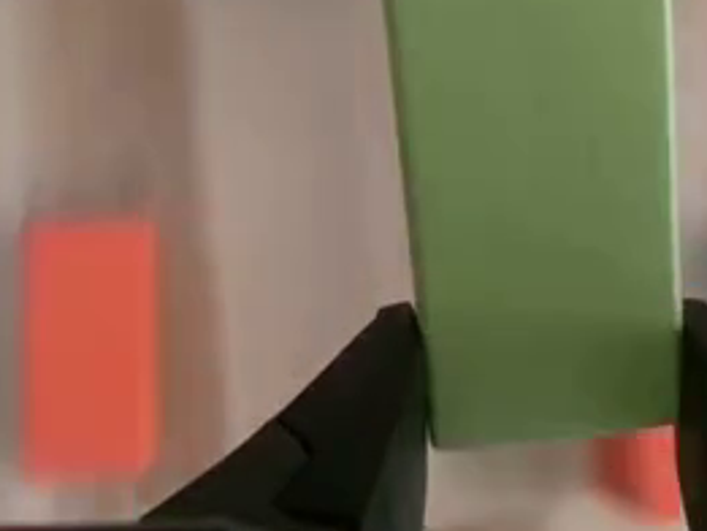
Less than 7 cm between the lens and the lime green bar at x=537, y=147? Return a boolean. false
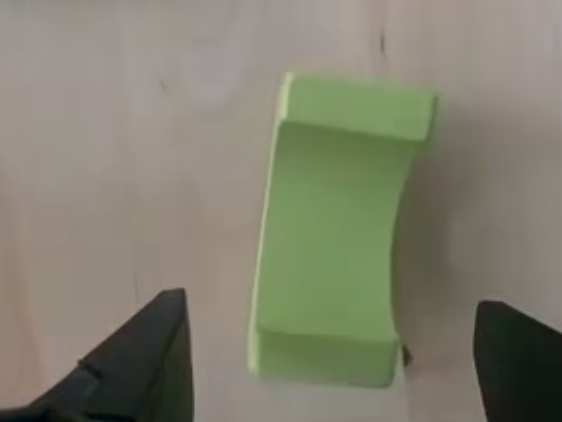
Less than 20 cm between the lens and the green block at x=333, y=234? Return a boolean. true
